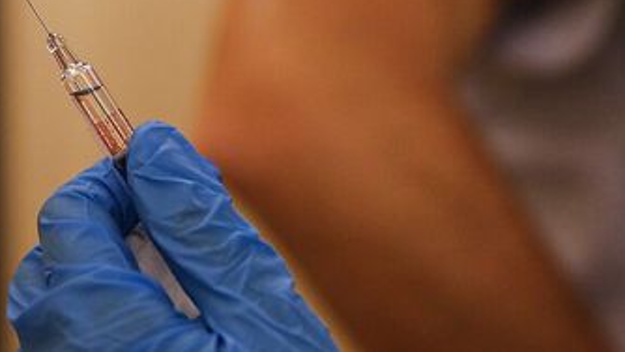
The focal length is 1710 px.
object width the syringe barrel - 0.9 cm
